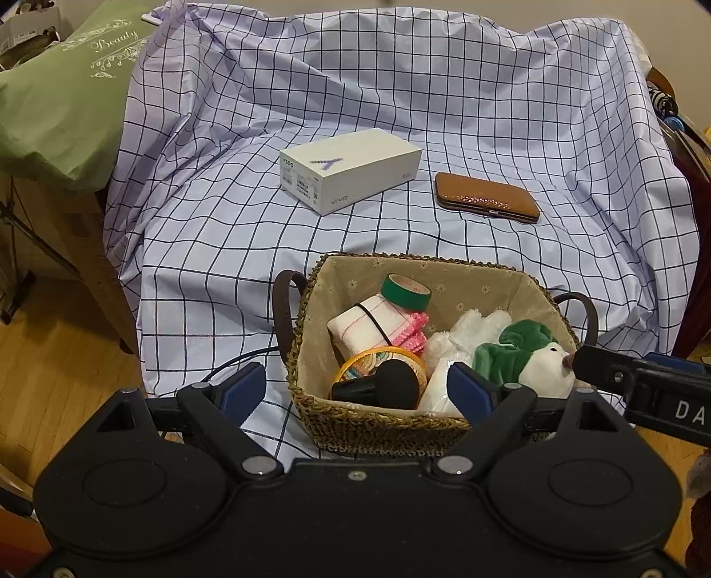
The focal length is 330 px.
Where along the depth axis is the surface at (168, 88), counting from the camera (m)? ~0.372 m.
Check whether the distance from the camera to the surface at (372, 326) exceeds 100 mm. Yes.
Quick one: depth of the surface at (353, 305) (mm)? ~343 mm.
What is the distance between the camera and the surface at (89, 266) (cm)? ~54.1 cm.
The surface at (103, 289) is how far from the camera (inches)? ~23.5 in.
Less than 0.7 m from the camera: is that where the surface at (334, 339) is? Yes.
